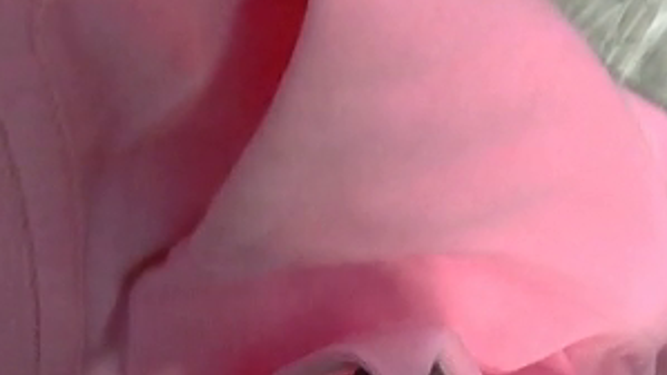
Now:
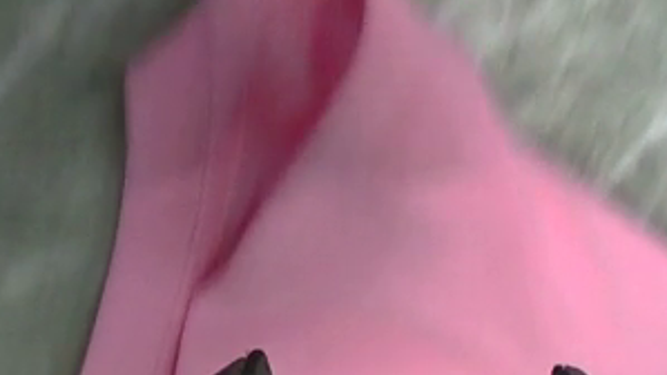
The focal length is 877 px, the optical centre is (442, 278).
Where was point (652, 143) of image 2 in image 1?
[659, 34]
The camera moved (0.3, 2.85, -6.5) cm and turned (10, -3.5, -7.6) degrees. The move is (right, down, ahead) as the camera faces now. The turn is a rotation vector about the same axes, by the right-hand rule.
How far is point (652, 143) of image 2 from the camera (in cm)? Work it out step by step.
In image 1: (659, 34)
Lens distortion: small
With the camera's turn undone = (659, 34) rotated by (-10, 3.5, 7.6) degrees = (730, 223)
Disparity in y = 223 - 143 = 80 px
Pixels from centre = 223 - 278 = -55 px
Depth = (focal length * move down - pixels from centre * move ahead) / disparity = (877 * 2.85 - (-55) * (-6.5)) / 80 = (2499.45 - 357.5) / 80 = 2141.95 / 80 = 26.8 cm
